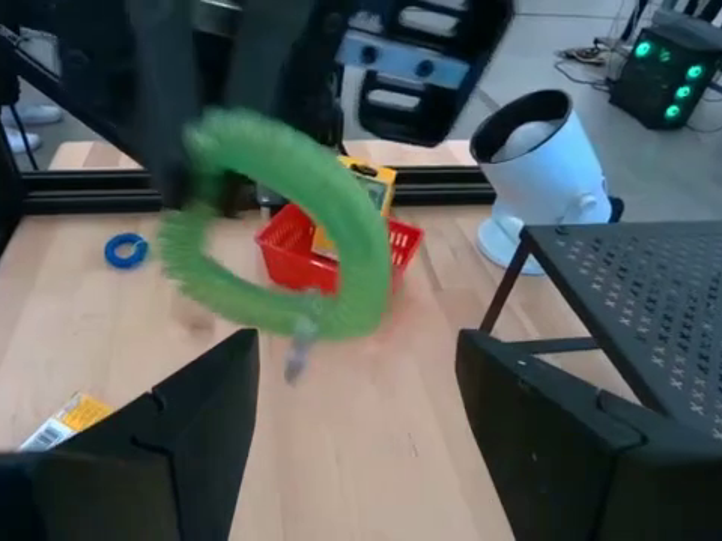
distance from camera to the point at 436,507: 37.3 cm
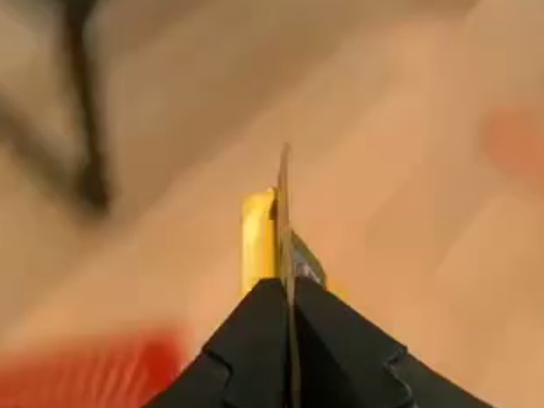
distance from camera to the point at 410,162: 37.0 cm
